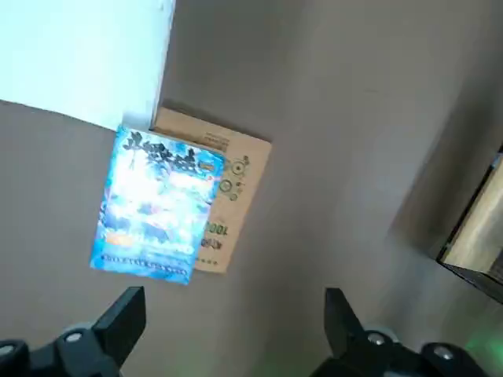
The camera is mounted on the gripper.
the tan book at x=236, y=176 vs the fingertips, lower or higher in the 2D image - Higher.
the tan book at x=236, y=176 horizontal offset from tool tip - Left by 0.022 metres.
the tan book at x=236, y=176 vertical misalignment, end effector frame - Up by 0.036 metres.
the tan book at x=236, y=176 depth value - 0.462 metres.
